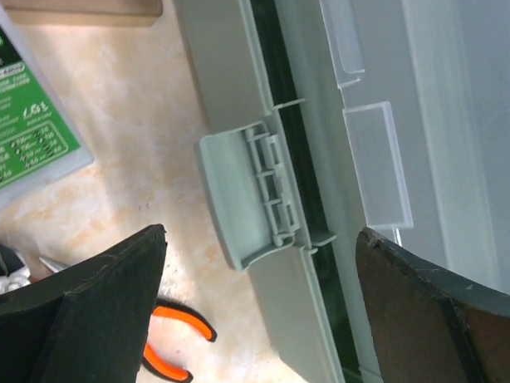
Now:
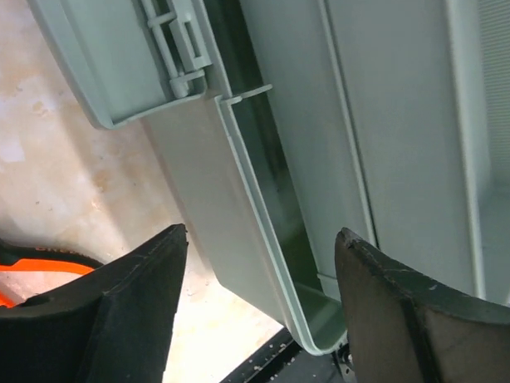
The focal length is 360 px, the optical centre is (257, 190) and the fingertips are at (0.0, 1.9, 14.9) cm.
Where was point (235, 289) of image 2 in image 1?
[293, 366]
